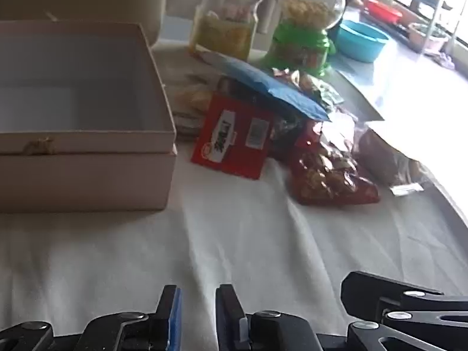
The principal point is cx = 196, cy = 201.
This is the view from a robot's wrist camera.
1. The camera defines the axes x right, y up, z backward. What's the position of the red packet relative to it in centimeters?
(3.4, 4.6, -39.1)
